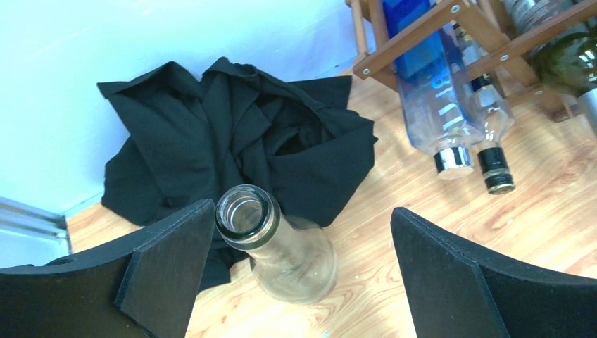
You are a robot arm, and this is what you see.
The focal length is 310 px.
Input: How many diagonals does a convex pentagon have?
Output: A convex pentagon has five diagonals.
Input: Is the dark brown wooden lattice rack @ (x=415, y=36) sitting left or right of the fingertips?
Output: Right.
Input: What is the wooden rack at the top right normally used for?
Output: It is normally used for storing bottles.
Input: How far past the fingertips, in the pointing direction, is the dark brown wooden lattice rack @ (x=415, y=36)? No need to be exact.
Output: 22 cm.
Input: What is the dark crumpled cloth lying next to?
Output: The dark cloth is lying next to an upright clear glass bottle.
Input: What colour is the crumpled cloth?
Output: Black
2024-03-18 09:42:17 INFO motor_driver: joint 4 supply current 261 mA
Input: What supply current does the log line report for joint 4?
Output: 261 mA
